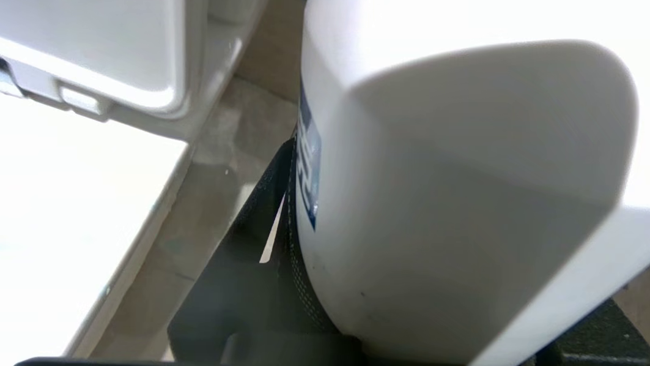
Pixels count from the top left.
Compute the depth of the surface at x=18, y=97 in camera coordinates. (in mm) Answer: 226mm.
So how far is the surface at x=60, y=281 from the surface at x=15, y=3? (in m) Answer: 0.133m.
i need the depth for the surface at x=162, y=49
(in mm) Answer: 181mm.
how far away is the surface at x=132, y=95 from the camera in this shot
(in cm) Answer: 21.0cm.
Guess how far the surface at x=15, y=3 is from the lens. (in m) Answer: 0.176m.
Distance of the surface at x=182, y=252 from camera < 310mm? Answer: No.
